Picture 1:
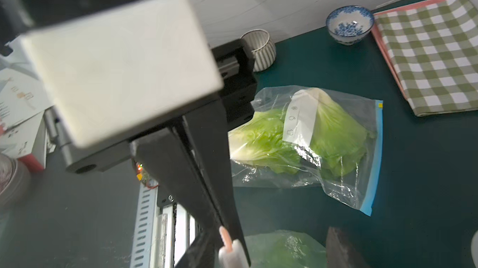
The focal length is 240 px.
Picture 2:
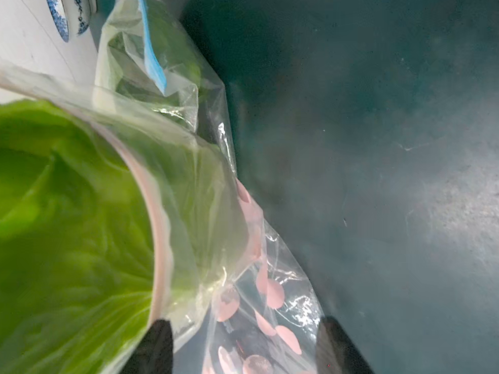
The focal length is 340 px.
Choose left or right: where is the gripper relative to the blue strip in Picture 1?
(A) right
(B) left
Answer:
(B) left
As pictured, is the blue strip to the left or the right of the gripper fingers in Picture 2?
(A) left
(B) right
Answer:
(A) left
